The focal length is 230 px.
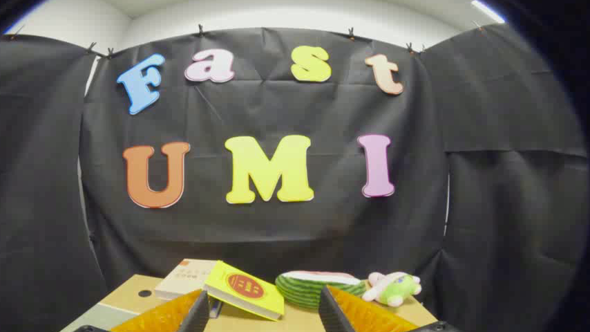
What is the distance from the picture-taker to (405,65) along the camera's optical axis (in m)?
1.03

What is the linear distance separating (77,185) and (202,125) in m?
0.75

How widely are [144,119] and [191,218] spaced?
0.57 m

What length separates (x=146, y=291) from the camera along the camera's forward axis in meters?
0.62

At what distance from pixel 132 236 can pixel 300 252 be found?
2.549 ft

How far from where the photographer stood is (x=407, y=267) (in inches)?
36.72

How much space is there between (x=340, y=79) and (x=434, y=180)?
2.321 feet

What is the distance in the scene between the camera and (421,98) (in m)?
1.03

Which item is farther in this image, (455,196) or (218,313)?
(455,196)

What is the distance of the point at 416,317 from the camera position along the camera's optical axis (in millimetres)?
476

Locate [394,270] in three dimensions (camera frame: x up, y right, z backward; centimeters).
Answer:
(-55.0, 51.3, -92.2)

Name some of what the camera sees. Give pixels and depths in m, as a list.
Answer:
- watermelon-slice plush [314, 287]: 0.579 m
- pale flat box [184, 278]: 0.573 m

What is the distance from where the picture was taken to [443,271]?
0.91m

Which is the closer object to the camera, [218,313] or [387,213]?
[218,313]

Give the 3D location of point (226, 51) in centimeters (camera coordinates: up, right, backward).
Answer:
(63.4, -28.4, -90.5)

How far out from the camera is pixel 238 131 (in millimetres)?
902

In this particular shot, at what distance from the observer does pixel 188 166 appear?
86.2cm
